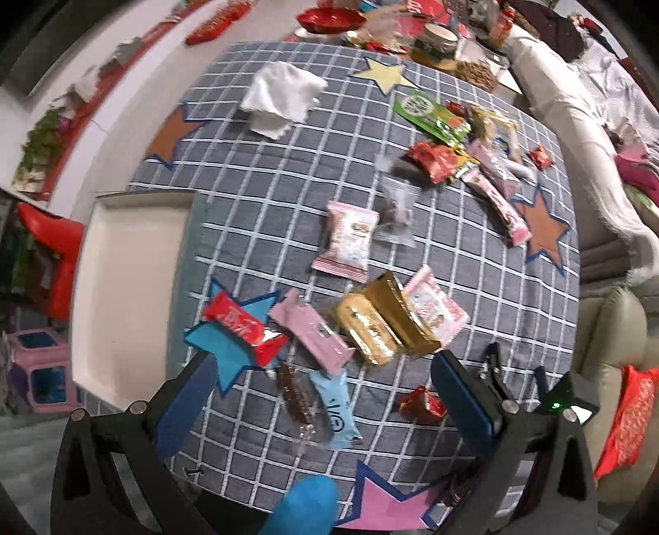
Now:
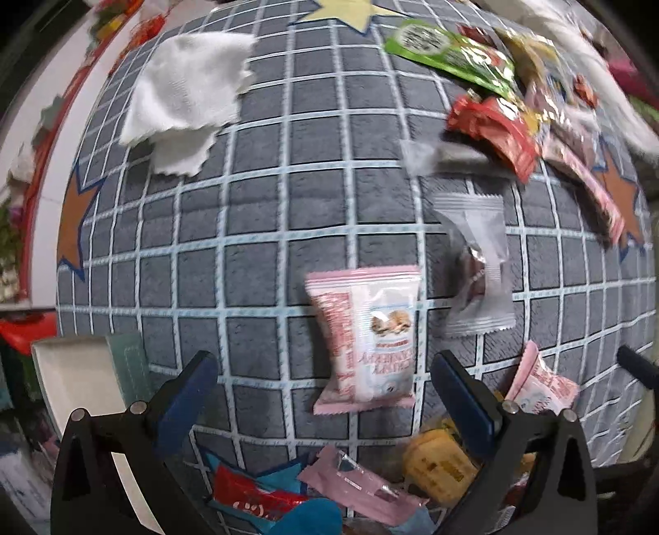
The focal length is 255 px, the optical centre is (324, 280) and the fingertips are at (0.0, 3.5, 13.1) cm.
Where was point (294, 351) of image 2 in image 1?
[298, 226]
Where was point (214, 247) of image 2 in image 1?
[273, 173]
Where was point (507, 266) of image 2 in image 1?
[411, 215]
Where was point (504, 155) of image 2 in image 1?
[428, 171]
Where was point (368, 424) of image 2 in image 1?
[322, 278]
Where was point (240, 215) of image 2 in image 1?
[291, 164]
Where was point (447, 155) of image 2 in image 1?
[399, 164]
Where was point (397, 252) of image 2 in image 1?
[358, 197]
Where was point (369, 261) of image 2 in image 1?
[345, 198]
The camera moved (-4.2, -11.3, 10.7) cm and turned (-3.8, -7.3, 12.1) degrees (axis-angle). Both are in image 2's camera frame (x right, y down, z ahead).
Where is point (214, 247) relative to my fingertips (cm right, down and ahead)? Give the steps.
Same point in image 1: (273, 173)
Lens distortion: too large to triangulate
Estimated depth ~ 21.0 cm
Right of the camera ~ -9.8 cm
Down from the camera ~ -3.0 cm
From the fingertips = (right, down, depth) - fingertips = (-9.8, -3.0, 21.0) - (0.0, 3.5, 13.1) = (-9.8, -6.5, 7.9) cm
If I closed now, would that point be between the fingertips? no
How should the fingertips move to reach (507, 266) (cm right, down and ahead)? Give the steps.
Same point in image 1: (411, 215)
Lens distortion: too large to triangulate
Estimated depth ~ 15.8 cm
Right of the camera ~ 14.0 cm
Down from the camera ~ -1.1 cm
From the fingertips = (right, down, depth) - fingertips = (14.0, -1.1, 15.8) - (0.0, 3.5, 13.1) = (14.0, -4.6, 2.7) cm
If I closed now, would that point be between the fingertips? no
